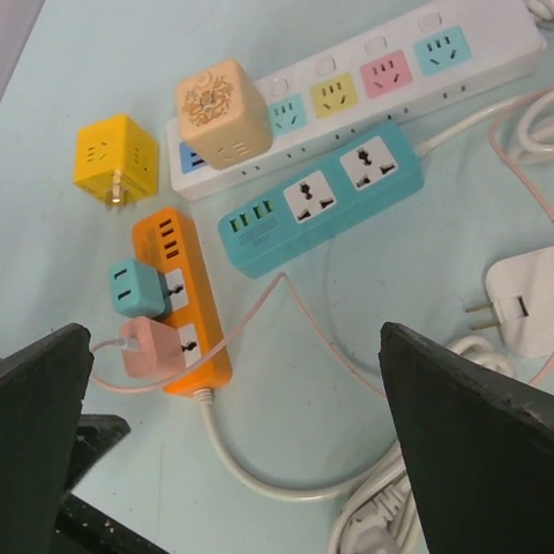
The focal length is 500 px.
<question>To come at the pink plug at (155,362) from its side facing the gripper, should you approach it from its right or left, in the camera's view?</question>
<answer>right</answer>
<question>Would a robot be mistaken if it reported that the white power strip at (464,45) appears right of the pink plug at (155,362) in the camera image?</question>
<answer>no</answer>
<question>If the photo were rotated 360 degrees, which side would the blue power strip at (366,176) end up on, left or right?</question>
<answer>right</answer>
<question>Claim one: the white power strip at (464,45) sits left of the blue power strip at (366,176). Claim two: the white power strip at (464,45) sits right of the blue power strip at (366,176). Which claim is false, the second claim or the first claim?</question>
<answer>the first claim</answer>
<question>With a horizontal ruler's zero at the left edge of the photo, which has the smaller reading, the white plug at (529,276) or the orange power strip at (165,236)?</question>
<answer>the orange power strip</answer>
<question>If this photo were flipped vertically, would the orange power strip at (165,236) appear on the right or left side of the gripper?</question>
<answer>left</answer>
